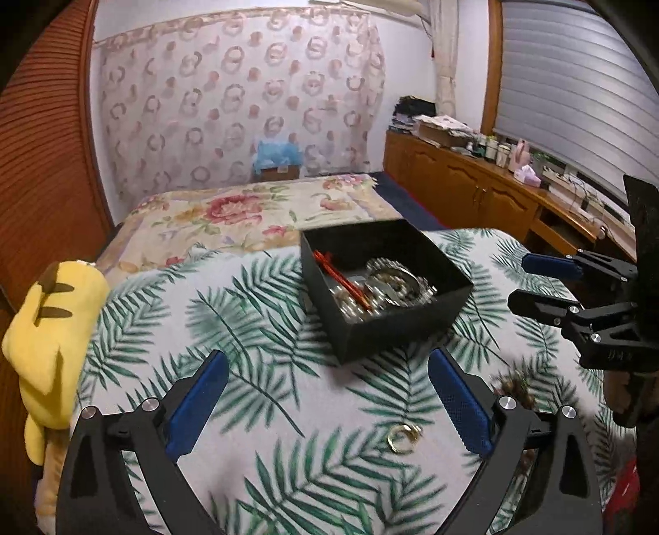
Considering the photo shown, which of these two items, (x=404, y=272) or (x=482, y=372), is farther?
(x=404, y=272)

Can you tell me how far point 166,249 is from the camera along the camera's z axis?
2.539 ft

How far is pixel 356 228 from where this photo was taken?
27.0 centimetres

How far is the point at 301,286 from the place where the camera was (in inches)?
10.71

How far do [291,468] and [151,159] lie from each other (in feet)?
7.077

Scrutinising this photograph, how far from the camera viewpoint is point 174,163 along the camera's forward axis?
5.059ft

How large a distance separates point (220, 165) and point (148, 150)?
627mm

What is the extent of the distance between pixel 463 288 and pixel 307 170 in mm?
2020

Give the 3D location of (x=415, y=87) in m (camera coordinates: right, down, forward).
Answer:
(0.772, -1.742, 1.694)

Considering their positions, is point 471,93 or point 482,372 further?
point 471,93

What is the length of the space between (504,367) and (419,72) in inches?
98.14

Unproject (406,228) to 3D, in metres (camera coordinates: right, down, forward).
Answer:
(0.090, -0.060, 0.281)

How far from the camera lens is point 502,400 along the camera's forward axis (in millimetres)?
62

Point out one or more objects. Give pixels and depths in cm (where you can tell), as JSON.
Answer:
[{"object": "gold ring", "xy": [404, 437]}, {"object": "black open box", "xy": [396, 325], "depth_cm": 18.6}, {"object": "floral bedspread", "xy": [247, 214], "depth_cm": 100.2}, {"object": "red cord bracelet", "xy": [340, 278]}, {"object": "yellow plush toy", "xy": [45, 338]}]

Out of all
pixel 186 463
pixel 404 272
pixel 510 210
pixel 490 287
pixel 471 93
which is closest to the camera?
pixel 186 463

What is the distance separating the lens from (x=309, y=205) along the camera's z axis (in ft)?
3.585

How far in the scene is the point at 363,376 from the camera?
0.640 ft

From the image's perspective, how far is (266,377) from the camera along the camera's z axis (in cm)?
18.9
